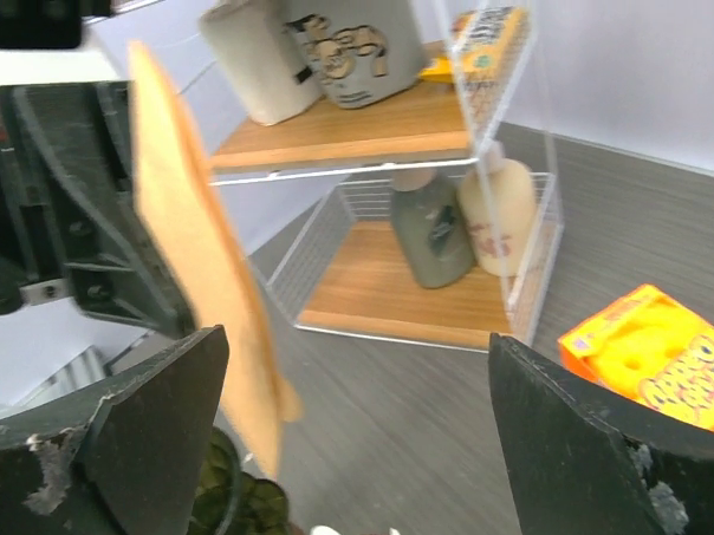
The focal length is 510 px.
**Along the image's horizontal axis, which side of the jaws does the white filter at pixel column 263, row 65 fall on?**
left

**Given that the white filter won't move, must the orange sponge box at pixel column 644, row 348 go left or right to reach it?**
left

**Direction in the image for moving the white filter to the orange sponge box at pixel column 644, row 348? Answer up or down.**
down

